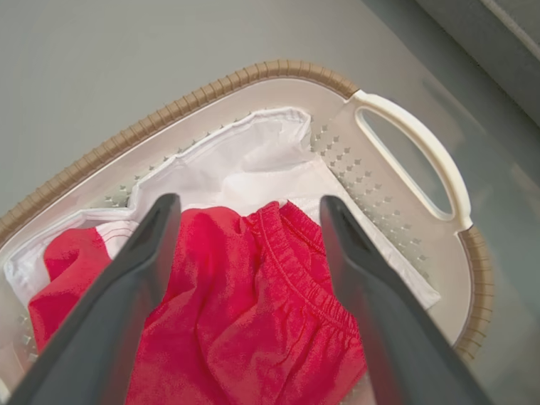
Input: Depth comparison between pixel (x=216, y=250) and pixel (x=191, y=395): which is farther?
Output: pixel (x=216, y=250)
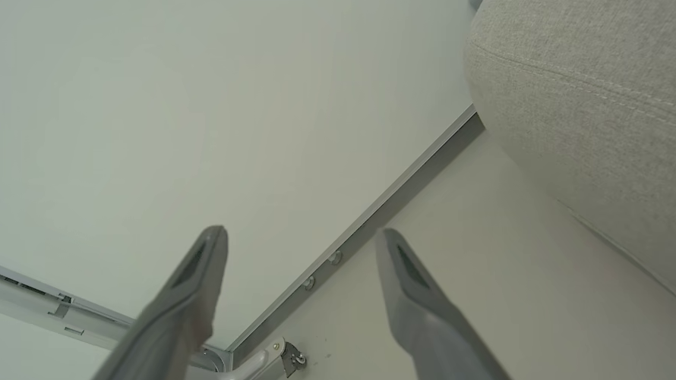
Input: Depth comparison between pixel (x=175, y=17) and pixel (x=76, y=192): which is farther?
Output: pixel (x=76, y=192)
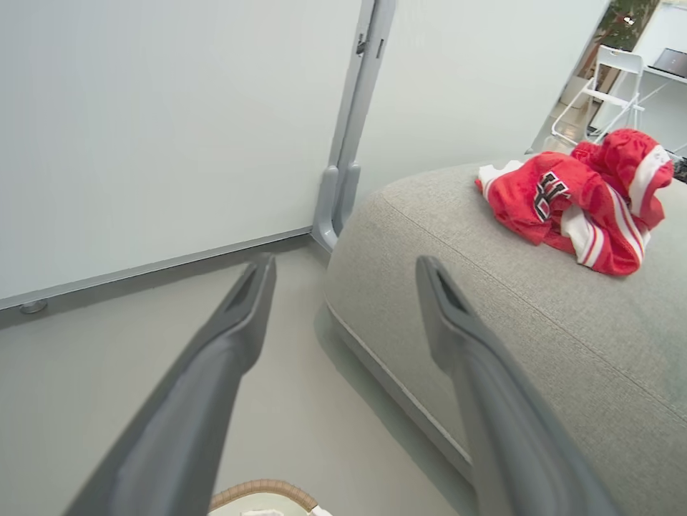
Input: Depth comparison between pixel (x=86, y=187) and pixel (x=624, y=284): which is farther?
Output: pixel (x=86, y=187)
